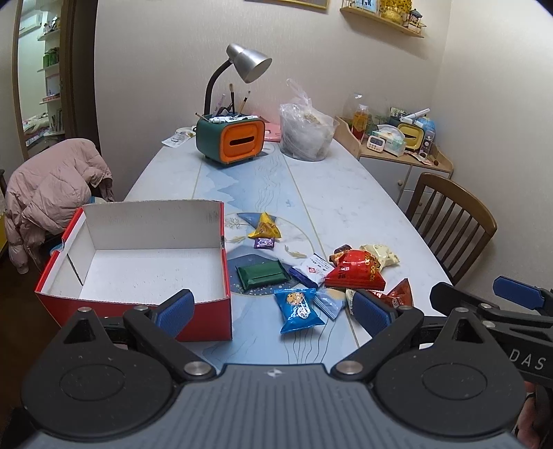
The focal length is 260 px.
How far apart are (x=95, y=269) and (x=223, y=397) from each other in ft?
1.57

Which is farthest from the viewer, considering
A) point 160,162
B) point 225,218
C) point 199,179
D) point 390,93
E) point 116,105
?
point 390,93

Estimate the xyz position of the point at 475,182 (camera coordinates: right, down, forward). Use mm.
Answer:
(969, -229, 951)

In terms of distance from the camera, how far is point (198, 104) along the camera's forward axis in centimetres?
108.6

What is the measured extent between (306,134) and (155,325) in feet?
2.85

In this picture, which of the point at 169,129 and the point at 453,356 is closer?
the point at 453,356

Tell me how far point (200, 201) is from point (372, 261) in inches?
12.45

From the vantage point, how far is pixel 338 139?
117.1cm

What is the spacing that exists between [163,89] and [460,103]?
1.49m

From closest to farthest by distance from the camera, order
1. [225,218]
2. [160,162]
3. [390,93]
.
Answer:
[225,218], [160,162], [390,93]

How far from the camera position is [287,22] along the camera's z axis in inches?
34.96

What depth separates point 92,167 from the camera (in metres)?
0.91

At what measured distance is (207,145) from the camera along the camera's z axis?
0.75m

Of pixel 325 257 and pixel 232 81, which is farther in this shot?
pixel 232 81

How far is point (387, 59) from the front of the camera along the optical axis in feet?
3.34

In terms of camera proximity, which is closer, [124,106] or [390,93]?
[124,106]

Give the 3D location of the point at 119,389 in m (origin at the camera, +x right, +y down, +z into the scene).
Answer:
(-0.037, 0.038, 0.045)

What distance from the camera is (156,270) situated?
1.402 feet

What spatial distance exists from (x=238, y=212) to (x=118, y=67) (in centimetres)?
102.9

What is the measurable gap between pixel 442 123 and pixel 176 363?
1567mm

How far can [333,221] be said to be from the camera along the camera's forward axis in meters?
0.62

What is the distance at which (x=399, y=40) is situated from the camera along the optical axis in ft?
3.11

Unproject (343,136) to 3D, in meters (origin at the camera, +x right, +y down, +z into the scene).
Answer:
(0.324, -0.440, 1.122)
